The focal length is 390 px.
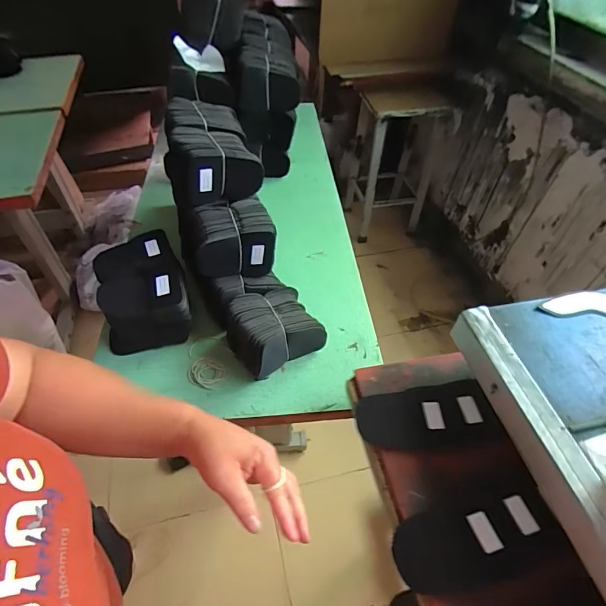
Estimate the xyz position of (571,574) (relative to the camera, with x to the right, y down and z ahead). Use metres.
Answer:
(0.292, 0.296, 0.427)

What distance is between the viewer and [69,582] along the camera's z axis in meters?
0.25

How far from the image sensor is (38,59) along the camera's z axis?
1.40 meters

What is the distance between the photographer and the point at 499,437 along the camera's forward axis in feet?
1.72

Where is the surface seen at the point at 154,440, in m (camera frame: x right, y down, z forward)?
(-0.151, 0.139, 0.384)

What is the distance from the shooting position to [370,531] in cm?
116.0

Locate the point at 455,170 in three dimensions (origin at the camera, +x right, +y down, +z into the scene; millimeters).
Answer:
(697, -606, 1825)

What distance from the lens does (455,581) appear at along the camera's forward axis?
0.43 meters

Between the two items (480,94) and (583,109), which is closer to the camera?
(583,109)

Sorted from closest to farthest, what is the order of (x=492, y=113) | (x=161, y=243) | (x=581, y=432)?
(x=581, y=432) < (x=161, y=243) < (x=492, y=113)

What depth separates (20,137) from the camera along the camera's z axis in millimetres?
1290

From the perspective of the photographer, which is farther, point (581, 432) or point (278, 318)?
point (278, 318)

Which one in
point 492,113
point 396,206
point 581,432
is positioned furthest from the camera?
point 396,206

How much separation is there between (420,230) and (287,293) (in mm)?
1473

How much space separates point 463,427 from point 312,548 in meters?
0.86

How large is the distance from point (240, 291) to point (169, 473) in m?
0.86

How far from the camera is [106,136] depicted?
95.68 inches

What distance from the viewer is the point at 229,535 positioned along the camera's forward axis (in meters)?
1.16

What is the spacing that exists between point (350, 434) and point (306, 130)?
1.01 meters

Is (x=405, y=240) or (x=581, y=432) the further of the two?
(x=405, y=240)

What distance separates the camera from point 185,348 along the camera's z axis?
70.5cm

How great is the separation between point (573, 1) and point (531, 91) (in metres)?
0.29

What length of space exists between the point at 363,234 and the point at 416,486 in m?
1.62
